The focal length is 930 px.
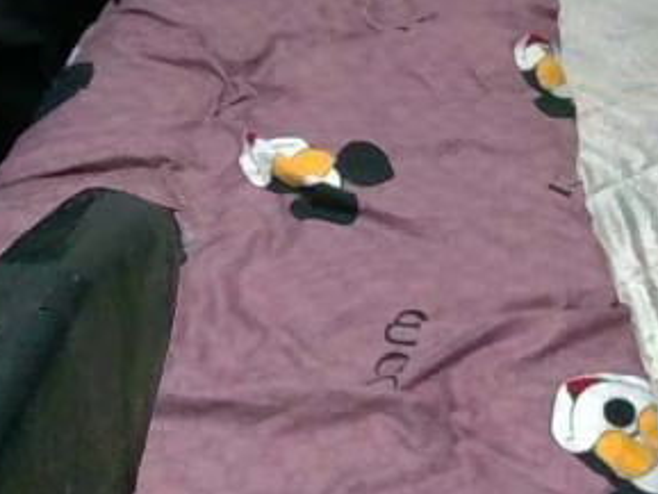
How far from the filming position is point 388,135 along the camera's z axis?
80.4 cm

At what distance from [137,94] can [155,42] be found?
93 mm

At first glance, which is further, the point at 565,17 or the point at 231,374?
the point at 565,17

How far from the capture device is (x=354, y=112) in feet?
2.717

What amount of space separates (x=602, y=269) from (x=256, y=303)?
0.252m

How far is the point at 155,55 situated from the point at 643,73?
1.682 ft

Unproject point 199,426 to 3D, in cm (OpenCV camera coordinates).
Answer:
(-7.4, 10.2, 55.1)

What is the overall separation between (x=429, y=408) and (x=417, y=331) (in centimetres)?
6.3

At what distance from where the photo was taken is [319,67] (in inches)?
34.78

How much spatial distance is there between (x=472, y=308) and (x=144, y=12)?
1.690ft

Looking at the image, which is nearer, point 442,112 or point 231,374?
point 231,374

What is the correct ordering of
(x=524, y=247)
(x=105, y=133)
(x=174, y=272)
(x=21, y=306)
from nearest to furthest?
(x=21, y=306), (x=174, y=272), (x=524, y=247), (x=105, y=133)

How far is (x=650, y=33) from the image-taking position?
105.4 cm

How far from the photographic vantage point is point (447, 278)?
0.659 metres

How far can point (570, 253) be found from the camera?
68.3 centimetres

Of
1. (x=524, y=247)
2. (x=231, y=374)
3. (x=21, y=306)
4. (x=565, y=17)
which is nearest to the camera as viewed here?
(x=21, y=306)

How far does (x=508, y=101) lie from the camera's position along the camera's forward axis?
85.9cm

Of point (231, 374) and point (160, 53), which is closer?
point (231, 374)

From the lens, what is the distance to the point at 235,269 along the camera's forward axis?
66.6cm

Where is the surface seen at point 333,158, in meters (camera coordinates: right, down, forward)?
(0.004, -0.075, 0.773)

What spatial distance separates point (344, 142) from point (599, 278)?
251 mm

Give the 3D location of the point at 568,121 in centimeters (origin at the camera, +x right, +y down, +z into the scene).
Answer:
(22.8, -11.9, 86.3)

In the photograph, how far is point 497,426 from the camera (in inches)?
22.13
